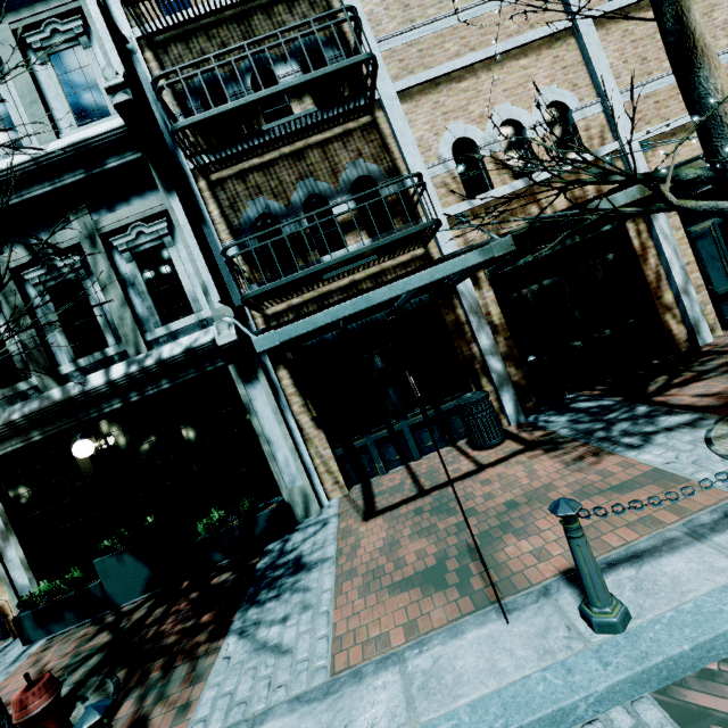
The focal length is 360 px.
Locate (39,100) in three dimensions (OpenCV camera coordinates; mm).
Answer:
(-5569, -4516, 6242)

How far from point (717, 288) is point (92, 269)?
11.9 metres

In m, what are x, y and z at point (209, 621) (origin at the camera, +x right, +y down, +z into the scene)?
(-1.90, 3.18, 4.49)

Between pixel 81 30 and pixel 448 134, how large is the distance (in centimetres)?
672

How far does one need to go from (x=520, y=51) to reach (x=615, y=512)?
8.38m

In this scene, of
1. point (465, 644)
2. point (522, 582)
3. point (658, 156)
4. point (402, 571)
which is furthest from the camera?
point (658, 156)

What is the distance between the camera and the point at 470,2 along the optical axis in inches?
272

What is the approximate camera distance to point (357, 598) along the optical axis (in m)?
3.79

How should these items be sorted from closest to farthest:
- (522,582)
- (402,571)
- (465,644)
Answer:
(465,644), (522,582), (402,571)

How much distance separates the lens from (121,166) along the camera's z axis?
615 cm

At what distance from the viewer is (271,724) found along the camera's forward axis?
273 cm

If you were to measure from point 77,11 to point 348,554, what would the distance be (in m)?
10.0

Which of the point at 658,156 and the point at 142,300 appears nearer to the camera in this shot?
the point at 142,300

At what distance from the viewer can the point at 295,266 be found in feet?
22.8

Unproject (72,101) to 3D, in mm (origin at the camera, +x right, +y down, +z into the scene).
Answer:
(-5179, -4654, 6461)

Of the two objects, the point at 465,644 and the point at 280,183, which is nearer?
the point at 465,644

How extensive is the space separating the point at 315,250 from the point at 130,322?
138 inches

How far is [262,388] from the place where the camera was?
6.40 meters

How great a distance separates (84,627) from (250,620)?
149 inches

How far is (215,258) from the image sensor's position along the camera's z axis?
21.5 feet

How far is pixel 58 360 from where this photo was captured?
6488 millimetres

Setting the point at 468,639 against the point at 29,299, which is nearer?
the point at 468,639

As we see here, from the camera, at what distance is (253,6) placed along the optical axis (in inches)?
264
